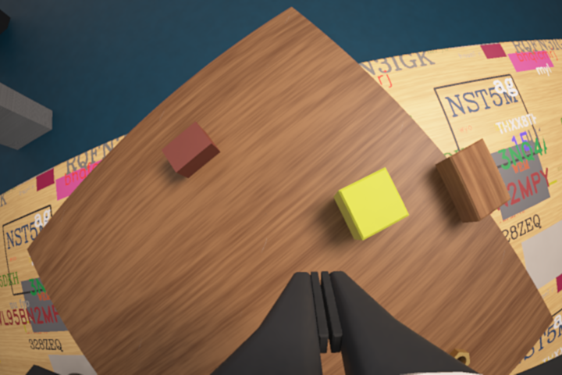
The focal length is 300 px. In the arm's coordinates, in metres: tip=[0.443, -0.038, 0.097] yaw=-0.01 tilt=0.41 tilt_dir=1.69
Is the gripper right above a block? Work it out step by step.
Block: pixel (371, 205)
Where the gripper would land: (310, 251)
Error right in the image ≈ 0.041 m
Error up in the image ≈ 0.034 m
Image right, in the arm's axes = (cos(yaw), sin(yaw)) = (cos(-0.01), sin(-0.01)) = (1.000, -0.010)
Image up, in the arm's axes = (-sin(yaw), cos(yaw)) = (0.010, 1.000)
Move = error right × image right + error up × image up = 0.041 × (1.000, -0.010) + 0.034 × (0.010, 1.000) = (0.041, 0.034) m
Target = tip + move = (0.443, -0.038) + (0.041, 0.034) = (0.484, -0.004) m
Length of the move = √(0.041² + 0.034²) = 0.053 m
Lined up (within 0.02 m)? 0.053 ≥ 0.02, so no
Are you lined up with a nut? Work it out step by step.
Nut: pixel (463, 355)
Where the gripper would land: (310, 251)
Error right in the image ≈ 0.136 m
Error up in the image ≈ -0.099 m
Image right, in the arm's axes = (cos(yaw), sin(yaw)) = (cos(-0.01), sin(-0.01)) = (1.000, -0.010)
Image up, in the arm's axes = (-sin(yaw), cos(yaw)) = (0.010, 1.000)
Move = error right × image right + error up × image up = 0.136 × (1.000, -0.010) + (-0.099) × (0.010, 1.000) = (0.135, -0.100) m
Target = tip + move = (0.443, -0.038) + (0.135, -0.100) = (0.578, -0.138) m
Length of the move = √(0.135² + (-0.100)²) = 0.168 m
Lined up (within 0.02 m)? 0.168 ≥ 0.02, so no
